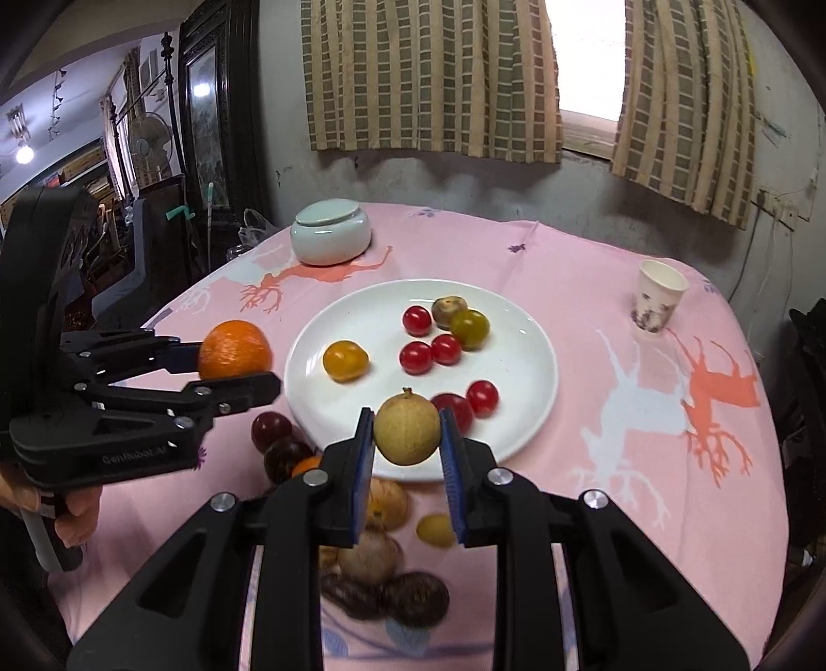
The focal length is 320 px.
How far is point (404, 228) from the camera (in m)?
0.572
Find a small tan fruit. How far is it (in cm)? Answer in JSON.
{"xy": [407, 427], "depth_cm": 10.4}
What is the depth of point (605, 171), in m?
0.727
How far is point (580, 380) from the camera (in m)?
0.292
